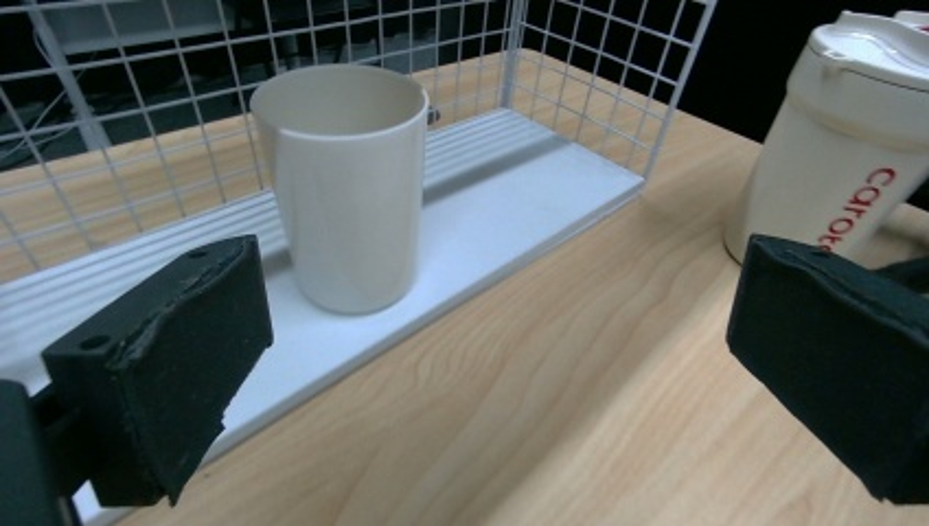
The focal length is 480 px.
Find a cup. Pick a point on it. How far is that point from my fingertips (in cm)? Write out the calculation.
Where the fingertips would meet: pixel (485, 242), depth ≈ 10.8 cm
Cup: pixel (340, 112), depth ≈ 23.4 cm
Ahead = object depth - fingertip depth = 23.4 - 10.8 = 12.6 cm
Right of the fingertips ≈ -6.6 cm
Down from the fingertips ≈ -7.0 cm
Total distance = √(ahead² + right² + down²) = √(12.6² + (-6.6)² + (-7.0)²) = 15.9 cm
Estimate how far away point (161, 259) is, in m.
0.269
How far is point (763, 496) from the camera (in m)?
0.210
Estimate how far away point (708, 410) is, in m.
0.240
